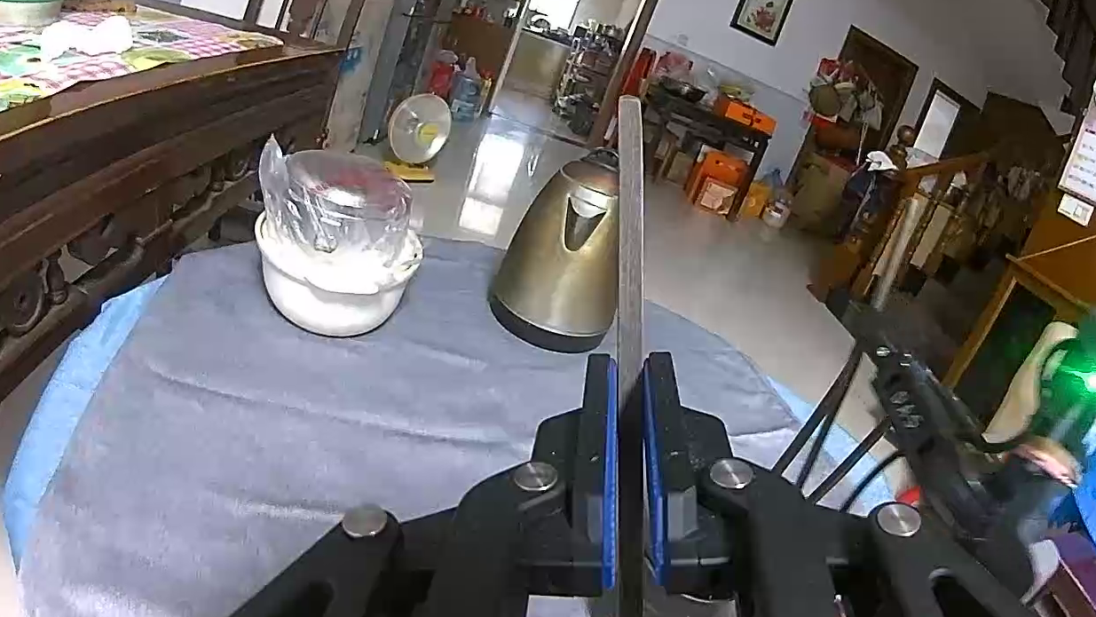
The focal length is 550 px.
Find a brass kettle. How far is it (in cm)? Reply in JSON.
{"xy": [555, 282], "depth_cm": 59.1}
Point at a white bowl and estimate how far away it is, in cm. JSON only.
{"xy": [337, 310], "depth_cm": 45.0}
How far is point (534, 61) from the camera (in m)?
4.693
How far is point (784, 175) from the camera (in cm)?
498.8
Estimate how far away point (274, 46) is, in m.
0.645
